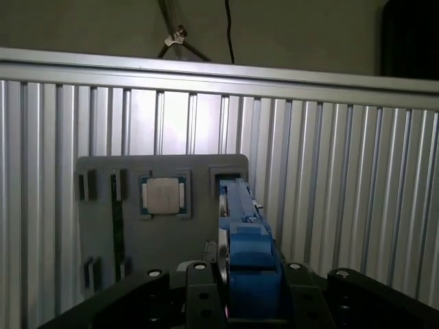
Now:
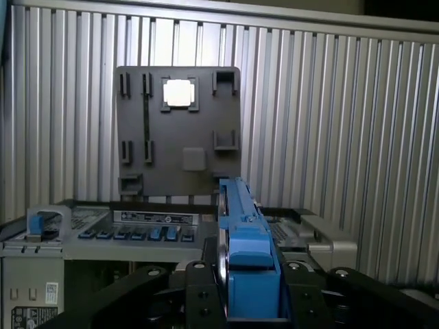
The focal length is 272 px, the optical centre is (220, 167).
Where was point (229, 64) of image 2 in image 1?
[233, 149]
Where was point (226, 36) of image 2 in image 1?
[229, 110]
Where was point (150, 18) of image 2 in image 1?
[123, 88]
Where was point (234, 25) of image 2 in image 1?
[241, 96]
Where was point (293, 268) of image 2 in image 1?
on the gripper
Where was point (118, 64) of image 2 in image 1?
[80, 153]
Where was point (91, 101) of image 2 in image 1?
[44, 204]
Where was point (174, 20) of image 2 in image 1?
[157, 90]
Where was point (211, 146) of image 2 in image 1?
hidden
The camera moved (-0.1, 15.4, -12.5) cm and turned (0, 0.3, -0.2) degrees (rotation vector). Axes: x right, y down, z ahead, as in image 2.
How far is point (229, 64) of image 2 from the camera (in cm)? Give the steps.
Same point in image 1: (233, 149)
Lens distortion: small
Corrected for the turn = (233, 149) rotated by (0, -0.3, 0.2) degrees = (232, 149)
Disparity in y = 149 - 64 = 85 px
Pixels from centre = 149 - 167 = -18 px
Depth = (focal length * move down - pixels from centre * move ahead) / disparity = (272 * 15.4 - (-18) * (-12.5)) / 85 = (4188.8 - 225) / 85 = 3963.8 / 85 = 46.6 cm
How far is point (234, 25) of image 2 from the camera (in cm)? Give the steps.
Same point in image 1: (241, 96)
Lens distortion: small
Corrected for the turn = (241, 96) rotated by (0, -0.3, 0.2) degrees = (240, 96)
Disparity in y = 96 - 25 = 71 px
Pixels from centre = 96 - 167 = -71 px
Depth = (focal length * move down - pixels from centre * move ahead) / disparity = (272 * 15.4 - (-71) * (-12.5)) / 71 = (4188.8 - 887.5) / 71 = 3301.3 / 71 = 46.5 cm
